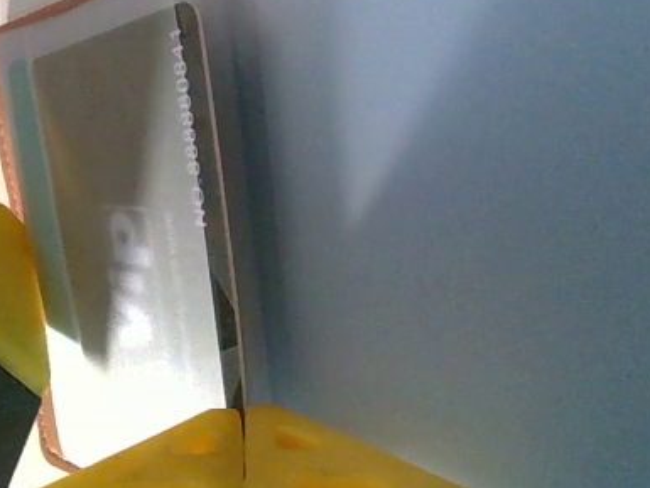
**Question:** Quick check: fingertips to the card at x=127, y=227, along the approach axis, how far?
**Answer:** About 3.9 centimeters

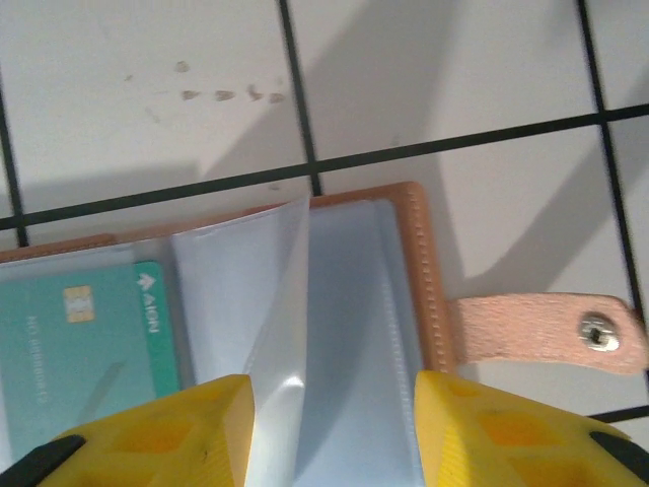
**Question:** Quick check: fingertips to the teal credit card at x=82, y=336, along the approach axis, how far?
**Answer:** About 3.2 centimeters

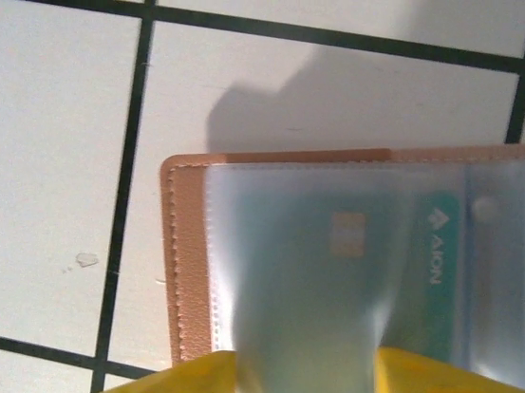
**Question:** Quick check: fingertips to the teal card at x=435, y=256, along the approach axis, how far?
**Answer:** About 1.3 centimeters

